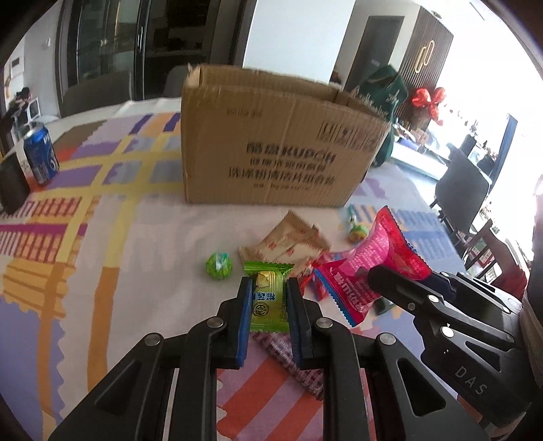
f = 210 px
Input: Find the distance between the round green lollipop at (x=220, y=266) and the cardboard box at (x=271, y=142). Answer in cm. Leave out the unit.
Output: 12.9
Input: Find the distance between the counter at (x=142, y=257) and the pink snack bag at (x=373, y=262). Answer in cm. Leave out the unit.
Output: 21.3
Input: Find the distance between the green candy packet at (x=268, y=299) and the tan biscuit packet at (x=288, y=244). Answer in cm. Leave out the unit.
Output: 8.0
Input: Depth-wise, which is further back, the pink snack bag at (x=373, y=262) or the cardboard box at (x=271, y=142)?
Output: cardboard box
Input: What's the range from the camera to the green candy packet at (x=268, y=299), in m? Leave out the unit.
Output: 0.114
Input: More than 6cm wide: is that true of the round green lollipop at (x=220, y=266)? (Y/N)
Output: N
